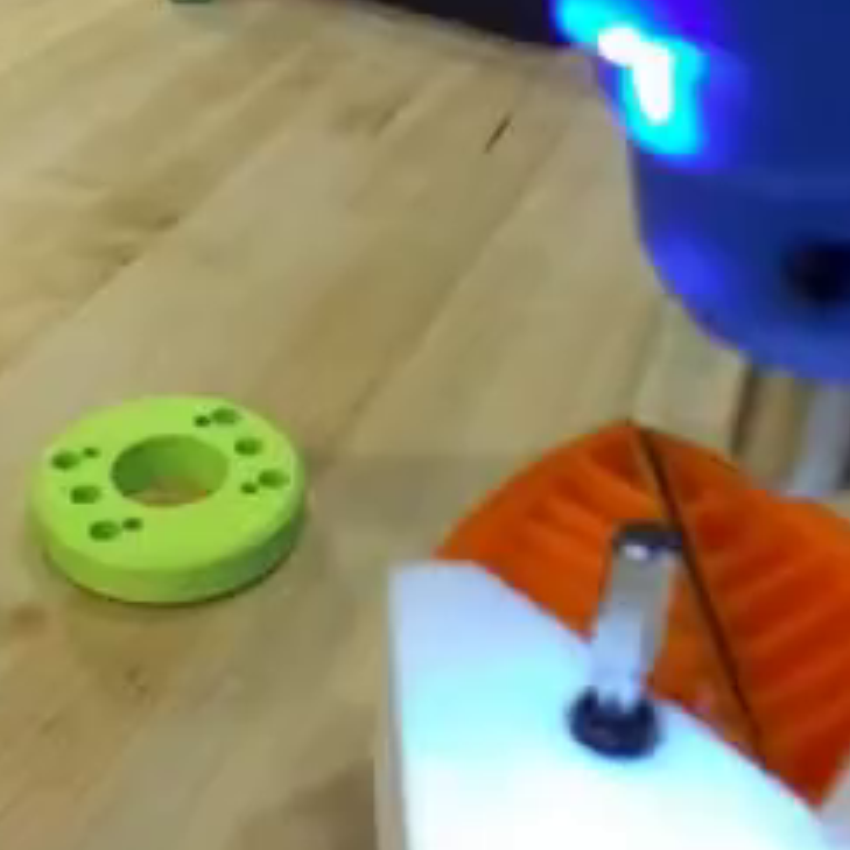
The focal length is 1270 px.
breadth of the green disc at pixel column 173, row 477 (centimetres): 9
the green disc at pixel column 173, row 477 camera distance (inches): 17
